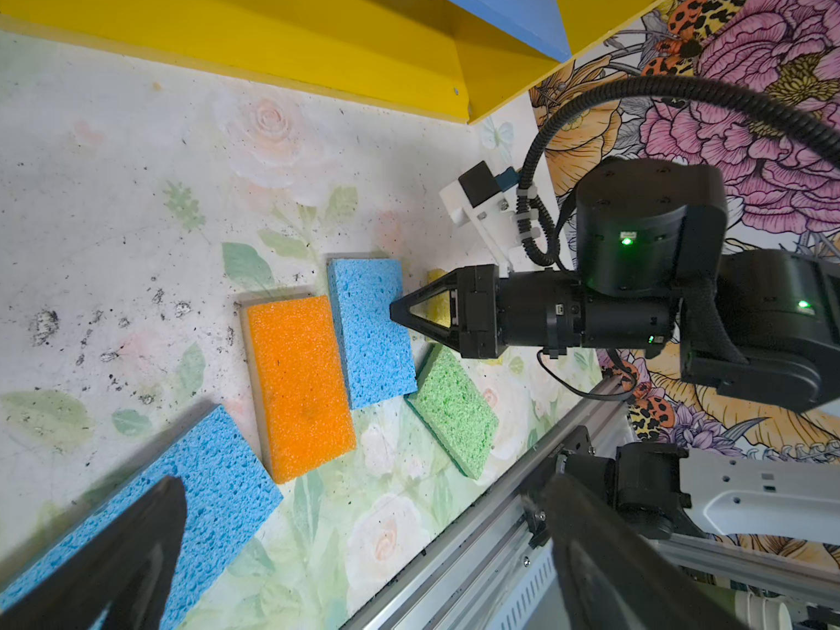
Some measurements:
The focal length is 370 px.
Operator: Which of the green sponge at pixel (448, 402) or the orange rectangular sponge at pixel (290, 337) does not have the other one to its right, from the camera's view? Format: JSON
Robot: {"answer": "the green sponge"}
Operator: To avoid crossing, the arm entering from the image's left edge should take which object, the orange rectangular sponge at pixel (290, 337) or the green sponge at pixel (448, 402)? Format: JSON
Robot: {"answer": "the orange rectangular sponge"}
